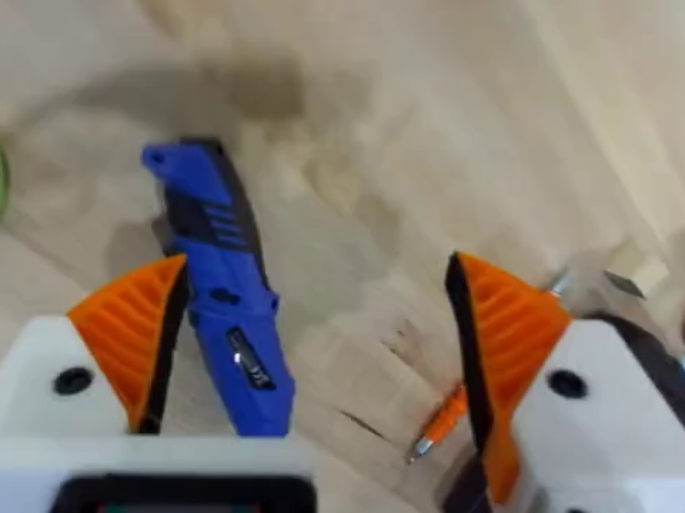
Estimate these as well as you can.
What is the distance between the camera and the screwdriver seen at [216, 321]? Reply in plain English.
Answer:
Approximately 11.9 inches.
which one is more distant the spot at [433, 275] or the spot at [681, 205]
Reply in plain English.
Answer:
The spot at [681, 205] is deeper.
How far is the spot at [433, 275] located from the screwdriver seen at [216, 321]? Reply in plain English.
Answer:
Roughly 7.0 inches in a straight line.
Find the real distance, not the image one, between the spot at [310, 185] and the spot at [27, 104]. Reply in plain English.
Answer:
It's about 6.6 inches.
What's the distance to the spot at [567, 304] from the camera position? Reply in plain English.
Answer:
Looks like 18.6 inches.
